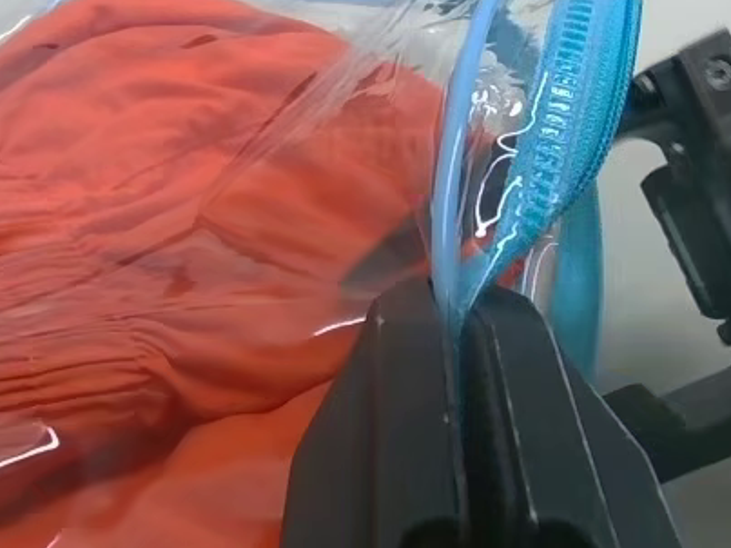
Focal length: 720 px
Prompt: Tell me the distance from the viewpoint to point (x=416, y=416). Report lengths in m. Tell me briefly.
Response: From the lens, point (x=416, y=416) is about 0.063 m away.

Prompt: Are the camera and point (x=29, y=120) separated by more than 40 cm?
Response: No.

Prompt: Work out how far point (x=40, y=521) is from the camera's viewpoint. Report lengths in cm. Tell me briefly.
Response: Measured from the camera, point (x=40, y=521) is 11.9 cm away.

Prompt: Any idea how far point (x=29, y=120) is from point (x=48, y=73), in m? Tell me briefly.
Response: Going straight from point (x=29, y=120) to point (x=48, y=73) covers 0.022 m.

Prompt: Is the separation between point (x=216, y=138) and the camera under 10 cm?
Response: No.

